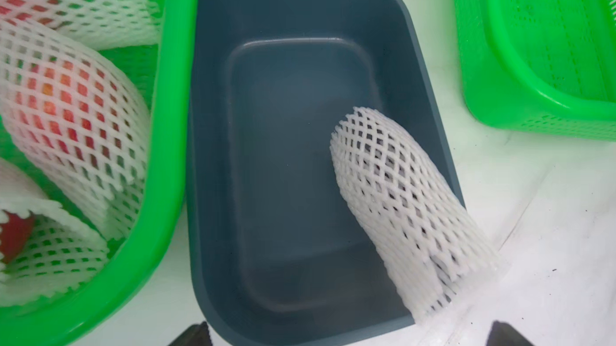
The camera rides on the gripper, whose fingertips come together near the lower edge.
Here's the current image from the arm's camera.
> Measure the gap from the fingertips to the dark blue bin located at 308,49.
About 23.8 cm.
